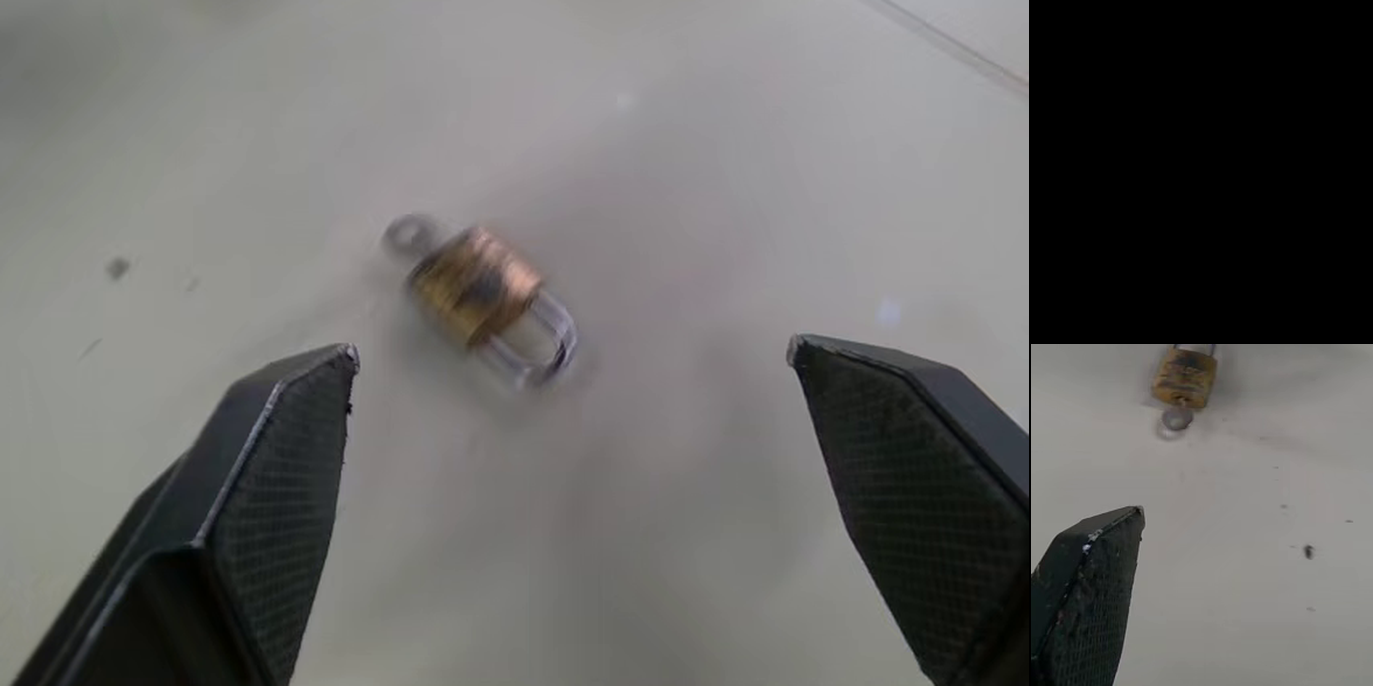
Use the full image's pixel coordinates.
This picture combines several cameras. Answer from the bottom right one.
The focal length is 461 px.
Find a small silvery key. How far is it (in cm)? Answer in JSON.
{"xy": [1176, 419], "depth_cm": 17.8}
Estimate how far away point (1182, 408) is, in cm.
18.0
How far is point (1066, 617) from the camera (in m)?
0.064
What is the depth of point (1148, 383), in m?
0.184
